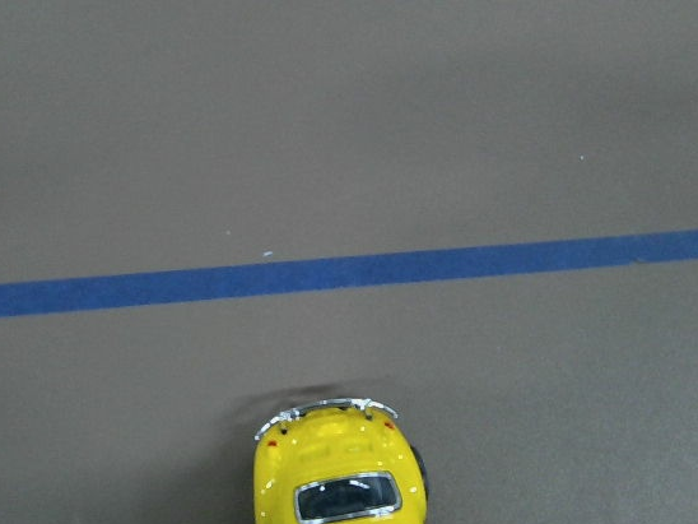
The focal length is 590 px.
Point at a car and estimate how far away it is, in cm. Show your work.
Position in the image: (340, 477)
Endpoints: (255, 518), (425, 500)
Apparent size = √((425 - 255)² + (518 - 500)²) = 171 px
Real size ≈ 4.3 cm
Distance from the camera = focal length · real size / apparent size = 590 · 4.3 / 171 = 14.8 cm
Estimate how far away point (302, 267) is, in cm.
18.6
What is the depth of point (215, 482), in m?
0.174
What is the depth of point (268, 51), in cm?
19.7
